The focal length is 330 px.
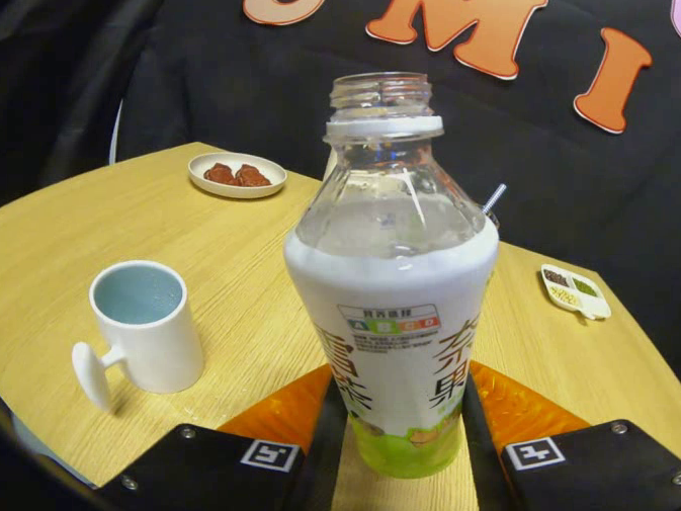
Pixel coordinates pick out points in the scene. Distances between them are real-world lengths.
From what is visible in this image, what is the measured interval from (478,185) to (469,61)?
1.058 feet

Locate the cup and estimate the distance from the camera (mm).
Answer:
[145,336], 188 mm

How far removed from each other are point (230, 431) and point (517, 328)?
16.37 inches

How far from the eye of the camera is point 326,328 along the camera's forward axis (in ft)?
0.301

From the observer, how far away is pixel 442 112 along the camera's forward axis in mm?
621

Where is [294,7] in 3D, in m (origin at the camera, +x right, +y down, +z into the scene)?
(-0.157, -0.687, 0.595)

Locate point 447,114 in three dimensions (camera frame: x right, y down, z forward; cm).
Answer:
(21.9, -34.3, 61.9)

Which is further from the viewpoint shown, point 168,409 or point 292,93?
point 292,93

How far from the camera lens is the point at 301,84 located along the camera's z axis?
0.694m

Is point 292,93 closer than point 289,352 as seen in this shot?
No

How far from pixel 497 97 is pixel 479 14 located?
230mm

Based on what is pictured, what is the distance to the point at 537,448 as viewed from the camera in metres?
0.064

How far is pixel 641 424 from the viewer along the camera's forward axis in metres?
0.227

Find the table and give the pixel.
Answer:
(41, 255)

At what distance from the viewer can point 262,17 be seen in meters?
0.629

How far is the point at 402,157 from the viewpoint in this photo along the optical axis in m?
0.079

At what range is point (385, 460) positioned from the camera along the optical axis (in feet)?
0.442

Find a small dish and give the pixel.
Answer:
(238, 175)

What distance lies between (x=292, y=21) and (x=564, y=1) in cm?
65.7

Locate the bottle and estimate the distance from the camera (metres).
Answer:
[396,326], 0.079 metres

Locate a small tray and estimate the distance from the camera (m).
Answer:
(576, 292), 0.495 m

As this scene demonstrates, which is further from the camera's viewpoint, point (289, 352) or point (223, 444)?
point (289, 352)
